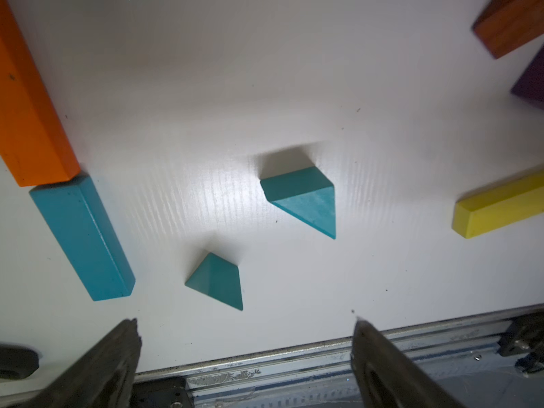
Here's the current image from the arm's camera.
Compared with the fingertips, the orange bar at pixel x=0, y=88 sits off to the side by 0.115 meters to the left.
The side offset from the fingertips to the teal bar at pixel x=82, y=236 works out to 0.106 meters to the left.
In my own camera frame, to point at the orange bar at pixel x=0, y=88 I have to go up.
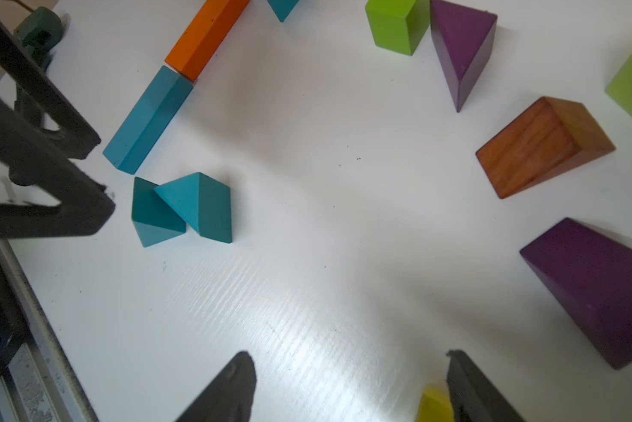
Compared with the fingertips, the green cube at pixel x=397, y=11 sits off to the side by 0.030 meters to the right.
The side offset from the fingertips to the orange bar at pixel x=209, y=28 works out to 0.123 meters to the left.
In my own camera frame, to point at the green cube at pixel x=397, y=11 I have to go up.
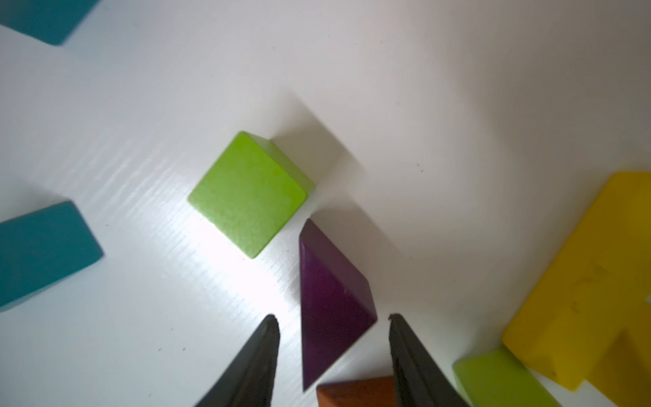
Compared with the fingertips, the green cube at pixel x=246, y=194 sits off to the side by 0.029 meters to the left.
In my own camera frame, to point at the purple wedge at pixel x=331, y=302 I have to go up.
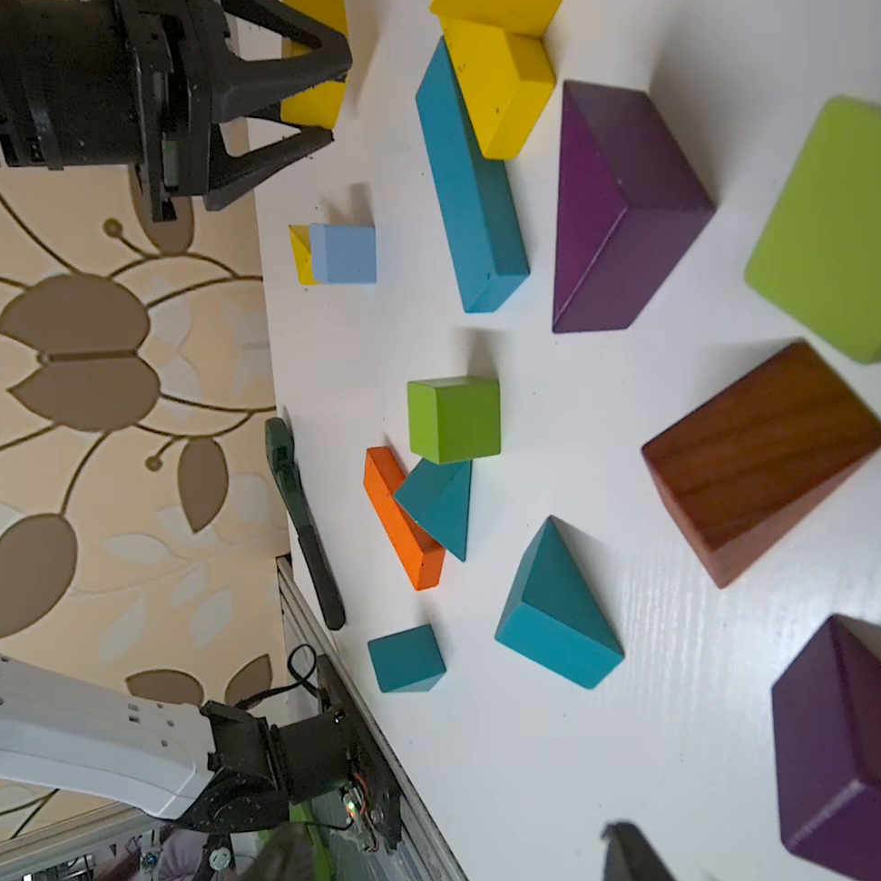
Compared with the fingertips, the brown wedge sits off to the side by 0.066 meters to the right.
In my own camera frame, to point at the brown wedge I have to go up.
